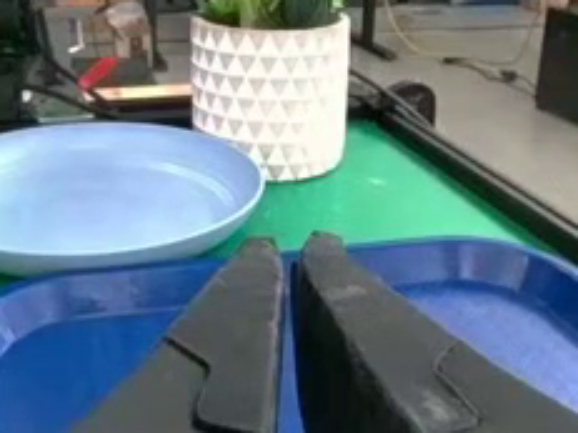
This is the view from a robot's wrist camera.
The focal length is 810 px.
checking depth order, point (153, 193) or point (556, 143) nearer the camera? Point (153, 193) is in front.
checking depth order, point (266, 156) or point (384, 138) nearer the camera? Point (266, 156) is in front.
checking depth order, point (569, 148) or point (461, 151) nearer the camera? Point (461, 151) is in front.
